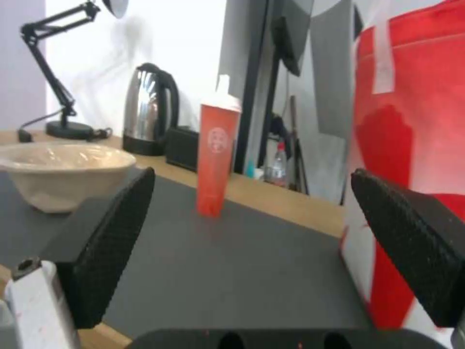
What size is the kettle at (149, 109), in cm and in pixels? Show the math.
True size ≈ 19.1 cm
Opposite edges: (125, 107), (178, 112)
Apparent size = sqrt((178 - 125)^2 + (112 - 107)^2) = 53 px
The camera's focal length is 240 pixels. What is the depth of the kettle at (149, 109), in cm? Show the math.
Distance from the camera = focal length * true size / apparent size = 240 * 19.1 / 53 = 86.5 cm
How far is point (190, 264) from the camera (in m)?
0.347
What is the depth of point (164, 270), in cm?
32.3
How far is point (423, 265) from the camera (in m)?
0.081
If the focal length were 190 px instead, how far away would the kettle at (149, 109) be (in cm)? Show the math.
Distance from the camera = focal length * true size / apparent size = 190 * 19.1 / 53 = 68.5 cm
